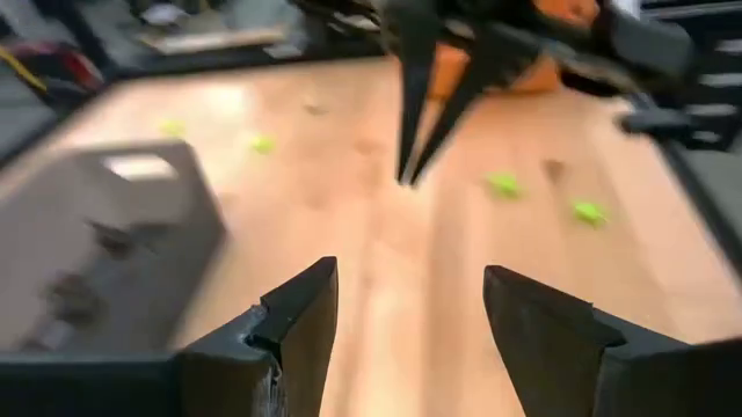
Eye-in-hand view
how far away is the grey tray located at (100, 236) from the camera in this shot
That's 33.0 cm.
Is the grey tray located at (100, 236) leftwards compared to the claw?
yep
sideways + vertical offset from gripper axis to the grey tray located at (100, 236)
The gripper should go 25.4 cm to the left and 7.8 cm down.
